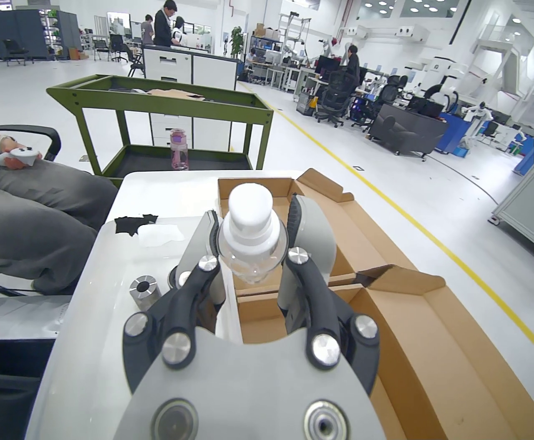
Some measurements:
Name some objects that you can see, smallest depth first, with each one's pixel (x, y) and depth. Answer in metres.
1. silver metal cylinder: [323, 420], 0.045 m
2. open cardboard box: [440, 376], 0.259 m
3. silver metal cylinder: [144, 290], 0.310 m
4. white paper piece: [150, 235], 0.357 m
5. green utility cart: [109, 92], 0.582 m
6. pink water bottle: [178, 144], 0.862 m
7. white cabinet: [180, 66], 1.494 m
8. black office chair: [335, 101], 4.068 m
9. black office chair: [117, 45], 4.333 m
10. black office chair: [100, 46], 4.691 m
11. green potted plant: [237, 40], 5.215 m

